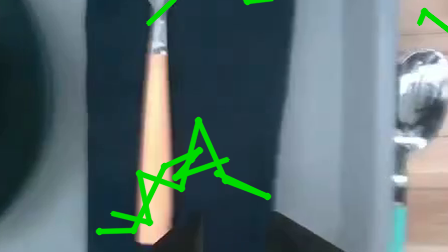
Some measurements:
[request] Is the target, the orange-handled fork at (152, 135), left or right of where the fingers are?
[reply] left
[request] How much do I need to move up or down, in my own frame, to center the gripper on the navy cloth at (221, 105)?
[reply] Offset is 2.3 cm up.
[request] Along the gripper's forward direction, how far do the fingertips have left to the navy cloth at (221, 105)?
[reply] 9.4 cm forward.
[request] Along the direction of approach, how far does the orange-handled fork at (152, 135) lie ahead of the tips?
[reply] The orange-handled fork at (152, 135) is 9.0 cm ahead.
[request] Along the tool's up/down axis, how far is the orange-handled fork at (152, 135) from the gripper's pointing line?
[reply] Nudge it 0.6 cm up.
